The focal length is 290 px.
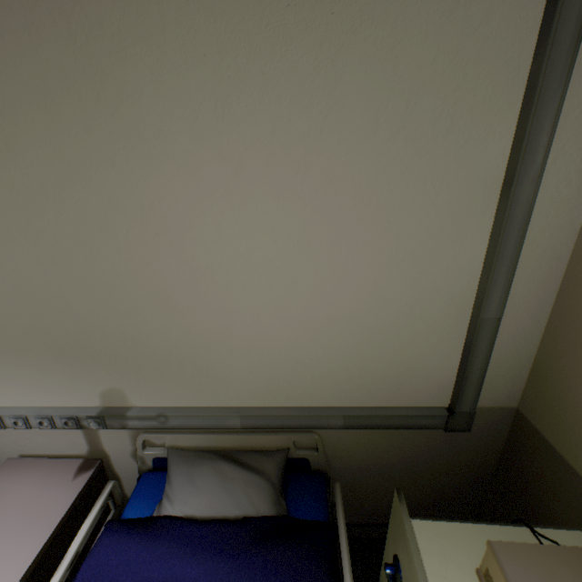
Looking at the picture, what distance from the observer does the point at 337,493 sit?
1.29m

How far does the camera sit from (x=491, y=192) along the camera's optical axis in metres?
1.06

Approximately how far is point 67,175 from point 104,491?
1.35 m

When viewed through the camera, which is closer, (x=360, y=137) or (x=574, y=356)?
(x=360, y=137)

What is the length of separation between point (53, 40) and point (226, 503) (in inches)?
70.9

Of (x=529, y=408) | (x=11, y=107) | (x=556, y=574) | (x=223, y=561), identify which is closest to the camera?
(x=556, y=574)

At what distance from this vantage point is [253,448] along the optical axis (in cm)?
149

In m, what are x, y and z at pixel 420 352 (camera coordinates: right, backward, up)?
(0.59, -1.31, -0.28)

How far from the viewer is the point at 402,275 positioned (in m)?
1.18

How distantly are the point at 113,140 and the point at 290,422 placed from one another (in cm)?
138

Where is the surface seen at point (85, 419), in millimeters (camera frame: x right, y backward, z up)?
(-1016, -1436, -635)

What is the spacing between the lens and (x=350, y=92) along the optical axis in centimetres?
95

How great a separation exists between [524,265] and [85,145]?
1.70 m

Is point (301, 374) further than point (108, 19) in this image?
Yes

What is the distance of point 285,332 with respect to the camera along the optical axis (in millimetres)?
1287

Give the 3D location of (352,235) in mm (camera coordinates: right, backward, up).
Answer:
(237, -1122, 216)

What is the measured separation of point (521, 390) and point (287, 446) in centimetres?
116

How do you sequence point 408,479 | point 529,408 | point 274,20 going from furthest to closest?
1. point 408,479
2. point 529,408
3. point 274,20

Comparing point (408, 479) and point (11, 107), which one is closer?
point (11, 107)

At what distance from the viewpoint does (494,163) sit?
3.34ft

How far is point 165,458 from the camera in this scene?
5.03 feet

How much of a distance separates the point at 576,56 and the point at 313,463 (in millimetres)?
1878

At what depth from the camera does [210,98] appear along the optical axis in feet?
3.15
